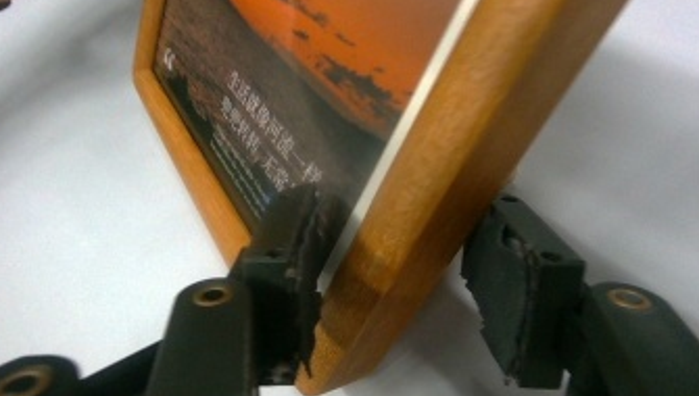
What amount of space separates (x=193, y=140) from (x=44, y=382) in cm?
12.7

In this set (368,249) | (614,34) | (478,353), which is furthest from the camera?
(614,34)

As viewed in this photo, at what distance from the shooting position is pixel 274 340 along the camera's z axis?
0.250 ft

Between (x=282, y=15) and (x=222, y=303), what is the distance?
0.257 feet

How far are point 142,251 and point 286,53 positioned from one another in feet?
0.361

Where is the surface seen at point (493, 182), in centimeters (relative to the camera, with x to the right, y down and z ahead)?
(2.6, -0.3, 8.1)

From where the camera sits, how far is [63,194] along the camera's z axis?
0.217 metres

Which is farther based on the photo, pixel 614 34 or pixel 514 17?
pixel 614 34

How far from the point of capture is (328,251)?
0.316 feet

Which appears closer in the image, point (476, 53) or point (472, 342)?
point (476, 53)

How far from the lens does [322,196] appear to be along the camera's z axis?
0.324 feet

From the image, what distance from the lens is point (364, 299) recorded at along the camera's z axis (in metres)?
0.087

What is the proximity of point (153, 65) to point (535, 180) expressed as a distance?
6.55 inches

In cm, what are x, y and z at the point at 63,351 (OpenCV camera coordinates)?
(-10.8, 5.8, 16.9)

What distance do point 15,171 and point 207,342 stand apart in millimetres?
249

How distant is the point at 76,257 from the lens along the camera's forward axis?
192 mm

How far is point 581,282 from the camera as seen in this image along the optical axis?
2.76 inches

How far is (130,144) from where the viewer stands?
0.217 meters

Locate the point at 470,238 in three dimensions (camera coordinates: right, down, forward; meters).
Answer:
(0.025, 0.008, 0.093)

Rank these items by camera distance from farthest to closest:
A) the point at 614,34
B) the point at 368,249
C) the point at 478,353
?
the point at 614,34 > the point at 478,353 > the point at 368,249

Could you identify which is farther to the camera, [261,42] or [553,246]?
[261,42]

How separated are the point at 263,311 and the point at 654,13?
15.6 cm

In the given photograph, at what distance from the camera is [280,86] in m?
0.117
